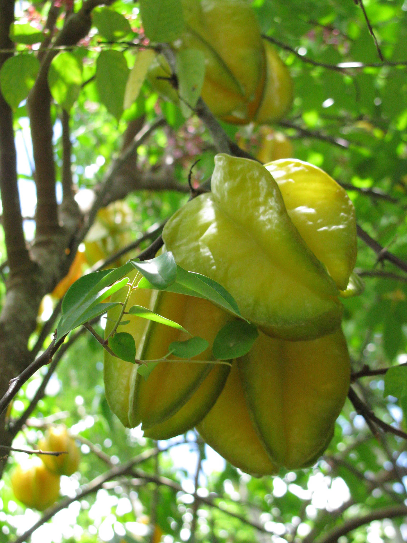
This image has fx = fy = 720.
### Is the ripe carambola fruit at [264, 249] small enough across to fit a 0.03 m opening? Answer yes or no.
No.

